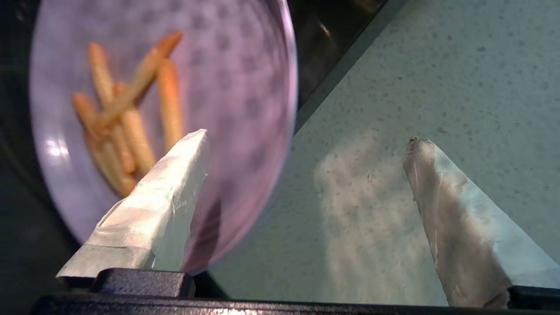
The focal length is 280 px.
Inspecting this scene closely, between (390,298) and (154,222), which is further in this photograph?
(390,298)

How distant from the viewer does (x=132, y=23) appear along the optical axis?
18.1 cm

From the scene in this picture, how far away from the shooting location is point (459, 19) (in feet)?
0.574

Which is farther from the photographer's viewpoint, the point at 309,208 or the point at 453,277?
the point at 309,208

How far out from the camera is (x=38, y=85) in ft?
0.621

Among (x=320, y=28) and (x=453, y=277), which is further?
(x=320, y=28)

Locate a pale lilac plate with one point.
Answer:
(236,87)

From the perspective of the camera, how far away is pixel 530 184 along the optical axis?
0.561 ft

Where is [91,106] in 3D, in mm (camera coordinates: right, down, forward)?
(-131, -36, 192)

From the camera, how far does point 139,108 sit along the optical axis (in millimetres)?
182

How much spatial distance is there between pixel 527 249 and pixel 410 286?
0.513 feet

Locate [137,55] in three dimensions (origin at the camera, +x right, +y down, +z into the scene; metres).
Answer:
(-0.094, -0.067, 0.183)

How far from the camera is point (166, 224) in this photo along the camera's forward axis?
7.8 cm

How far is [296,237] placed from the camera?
0.233 metres

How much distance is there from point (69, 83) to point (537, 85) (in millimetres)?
300

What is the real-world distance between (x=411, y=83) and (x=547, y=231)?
122 mm

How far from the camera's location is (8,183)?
0.240 m

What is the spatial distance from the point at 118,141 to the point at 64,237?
0.397ft
